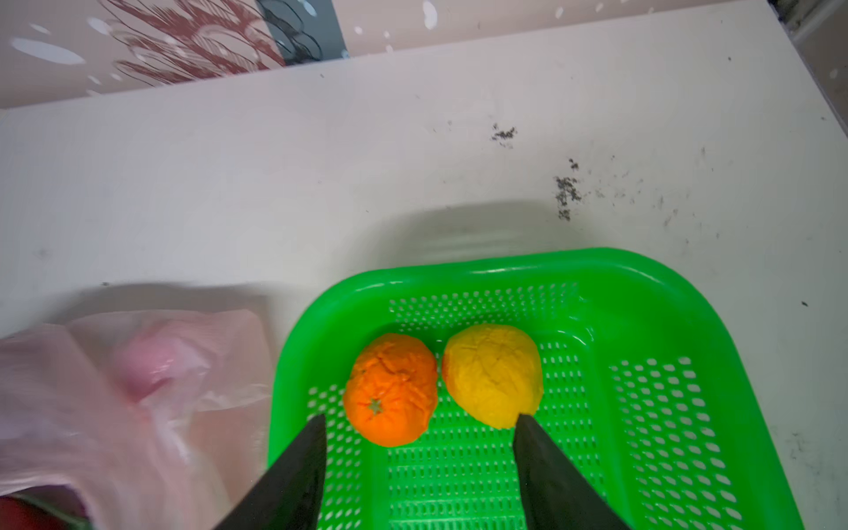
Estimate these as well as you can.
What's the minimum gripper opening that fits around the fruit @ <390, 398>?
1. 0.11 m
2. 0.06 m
2
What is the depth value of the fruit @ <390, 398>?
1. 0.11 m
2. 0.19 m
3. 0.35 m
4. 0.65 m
2
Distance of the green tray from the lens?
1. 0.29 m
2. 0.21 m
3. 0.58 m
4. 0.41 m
2
